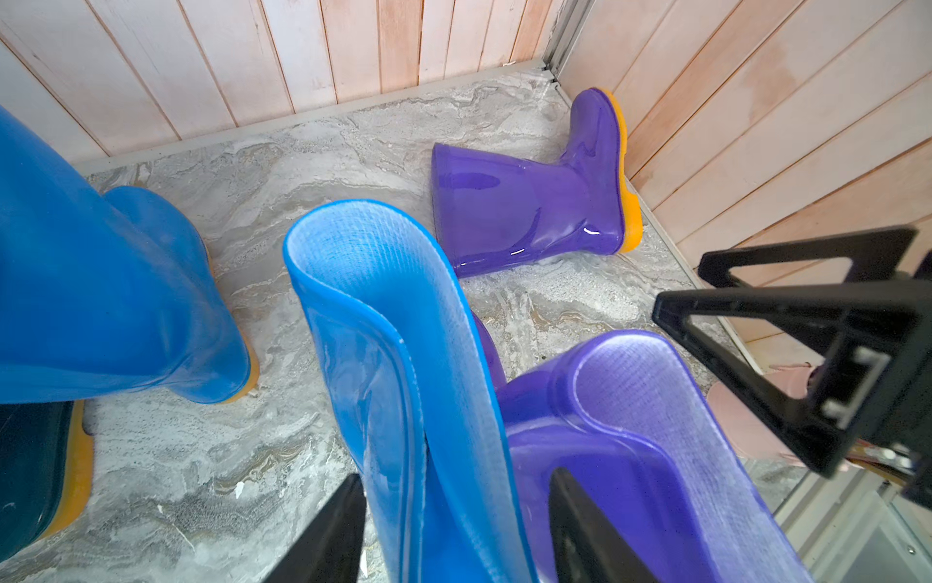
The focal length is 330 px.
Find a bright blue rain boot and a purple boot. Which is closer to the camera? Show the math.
Bright blue rain boot: at (114, 314), depth ≈ 15.1 cm
Purple boot: at (519, 211), depth ≈ 41.2 cm
Comparison: 15.1 < 41.2
Closer to the camera: bright blue rain boot
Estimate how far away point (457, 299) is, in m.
0.112
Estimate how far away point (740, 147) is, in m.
0.454
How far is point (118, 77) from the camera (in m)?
0.339
